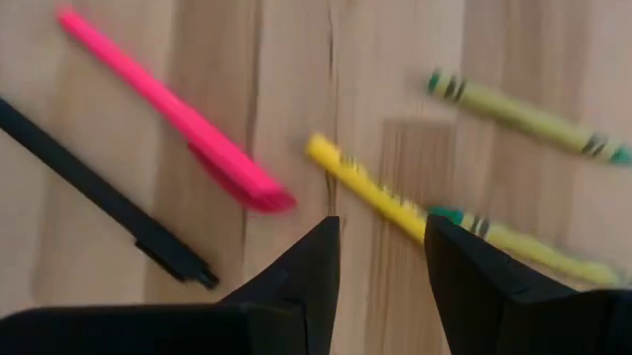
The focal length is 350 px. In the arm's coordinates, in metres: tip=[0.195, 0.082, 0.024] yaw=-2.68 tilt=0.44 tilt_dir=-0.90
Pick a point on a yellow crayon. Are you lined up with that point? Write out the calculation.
Yellow crayon: at (358, 185)
Going straight down, the gripper lands at: (383, 220)
Error right in the picture ~ -0.011 m
Error up in the picture ~ 0.014 m
Picture right, in the arm's axes = (cos(yaw), sin(yaw)) = (cos(-2.68), sin(-2.68)) = (-0.895, -0.445)
Picture up, in the arm's axes = (-sin(yaw), cos(yaw)) = (0.445, -0.895)
Move = error right * picture right + error up * picture up = -0.011 * (-0.895, -0.445) + 0.014 * (0.445, -0.895) = (0.016, -0.008) m
Target = tip + move = (0.195, 0.082) + (0.016, -0.008) = (0.211, 0.074) m
Length of the move = sqrt(0.016**2 + (-0.008)**2) = 0.018 m
Lined up (within 0.02 m)? 0.018 < 0.02, so yes
